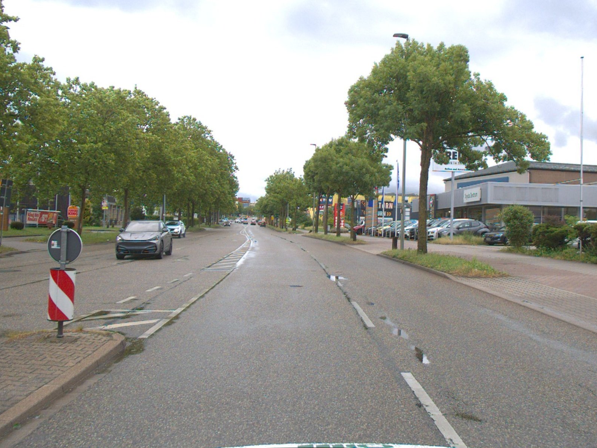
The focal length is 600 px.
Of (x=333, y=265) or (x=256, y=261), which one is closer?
(x=333, y=265)

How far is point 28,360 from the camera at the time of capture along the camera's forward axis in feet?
22.7

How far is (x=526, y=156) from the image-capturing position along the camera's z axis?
2440 centimetres

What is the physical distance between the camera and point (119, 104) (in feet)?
141

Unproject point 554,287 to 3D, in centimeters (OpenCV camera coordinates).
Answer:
(613, 144, 1427)

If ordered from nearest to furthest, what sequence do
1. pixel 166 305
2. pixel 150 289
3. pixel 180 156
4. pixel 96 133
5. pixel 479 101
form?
1. pixel 166 305
2. pixel 150 289
3. pixel 479 101
4. pixel 96 133
5. pixel 180 156

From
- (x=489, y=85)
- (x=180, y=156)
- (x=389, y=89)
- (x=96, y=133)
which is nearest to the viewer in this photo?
(x=389, y=89)

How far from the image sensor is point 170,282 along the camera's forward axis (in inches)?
649

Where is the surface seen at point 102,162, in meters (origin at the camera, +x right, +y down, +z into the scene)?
(-13.65, -4.05, 42.22)

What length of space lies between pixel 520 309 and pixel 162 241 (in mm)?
17583

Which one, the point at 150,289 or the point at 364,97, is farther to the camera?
the point at 364,97

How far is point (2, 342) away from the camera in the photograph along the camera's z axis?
8.08 meters

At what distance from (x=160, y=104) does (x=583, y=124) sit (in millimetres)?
42266

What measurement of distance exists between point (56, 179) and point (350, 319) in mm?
37799

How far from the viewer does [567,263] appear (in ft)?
74.2

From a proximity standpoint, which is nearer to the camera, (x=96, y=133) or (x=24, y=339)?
(x=24, y=339)

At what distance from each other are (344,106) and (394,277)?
7.43m

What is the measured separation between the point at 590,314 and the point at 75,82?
3796 cm

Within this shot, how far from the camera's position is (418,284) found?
15.9 metres

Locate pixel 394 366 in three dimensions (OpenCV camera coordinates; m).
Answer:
(1.07, 1.52, 6.71)

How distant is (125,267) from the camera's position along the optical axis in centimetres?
2141

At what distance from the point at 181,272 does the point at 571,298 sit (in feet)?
38.6

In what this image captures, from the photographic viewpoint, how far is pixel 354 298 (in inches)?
508
